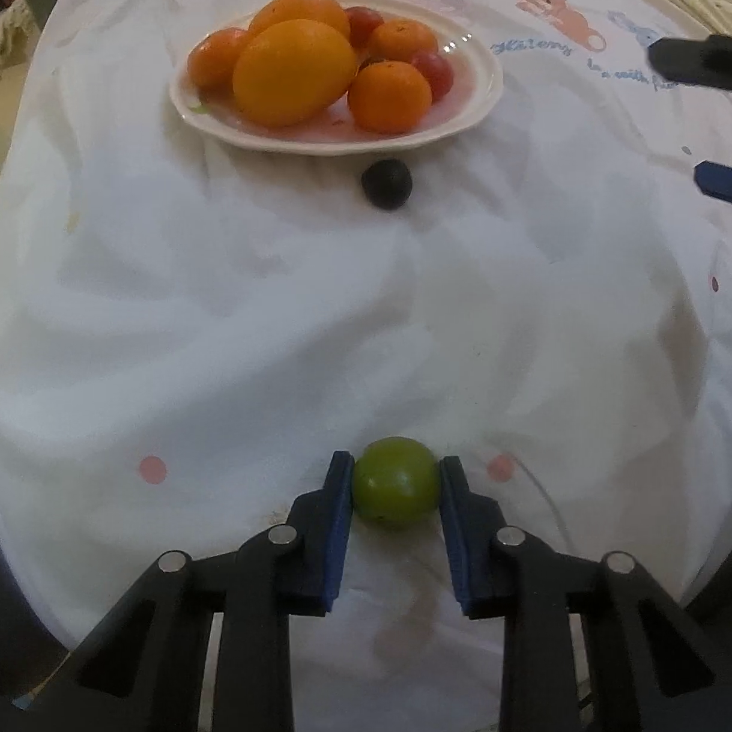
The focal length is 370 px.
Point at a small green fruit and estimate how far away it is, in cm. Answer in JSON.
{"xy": [396, 481], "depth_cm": 10.8}
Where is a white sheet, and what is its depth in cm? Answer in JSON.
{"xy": [248, 323], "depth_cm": 13.4}
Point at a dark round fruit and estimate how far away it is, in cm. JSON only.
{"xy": [387, 184], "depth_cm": 15.2}
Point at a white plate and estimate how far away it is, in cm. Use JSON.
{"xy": [471, 116], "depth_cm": 15.3}
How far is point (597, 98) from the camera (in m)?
0.18
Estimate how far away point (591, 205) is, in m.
0.17
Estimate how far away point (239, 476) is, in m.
0.12
